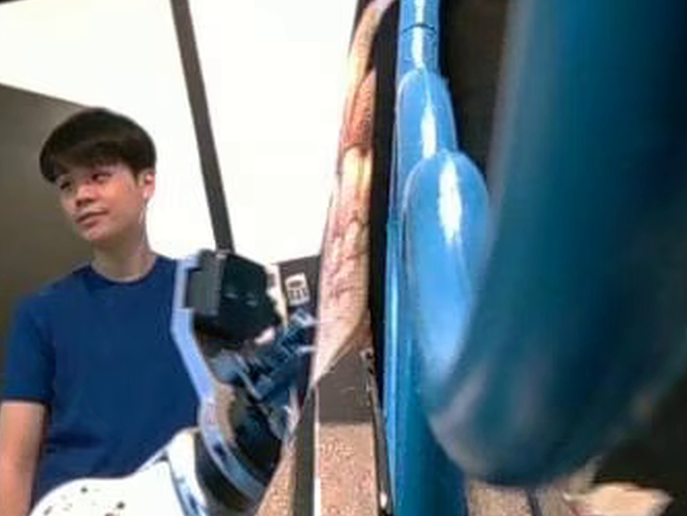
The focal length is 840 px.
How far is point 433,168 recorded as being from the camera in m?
0.071

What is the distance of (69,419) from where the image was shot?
1128 millimetres

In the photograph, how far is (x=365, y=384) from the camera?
0.276 ft

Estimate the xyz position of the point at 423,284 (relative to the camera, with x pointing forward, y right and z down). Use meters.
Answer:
(0.063, 0.006, 0.002)

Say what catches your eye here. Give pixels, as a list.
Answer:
- blue T-shirt (104, 376)

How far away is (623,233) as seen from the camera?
0.154 feet

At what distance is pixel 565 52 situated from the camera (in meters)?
0.046

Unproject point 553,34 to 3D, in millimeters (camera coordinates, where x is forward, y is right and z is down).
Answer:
(46, 11, -12)

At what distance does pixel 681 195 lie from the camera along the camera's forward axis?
4.6 centimetres

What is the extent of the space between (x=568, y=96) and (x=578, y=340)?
0.014m

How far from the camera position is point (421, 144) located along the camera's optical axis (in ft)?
0.279

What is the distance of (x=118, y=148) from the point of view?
46.41 inches

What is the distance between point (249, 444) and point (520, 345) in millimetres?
342
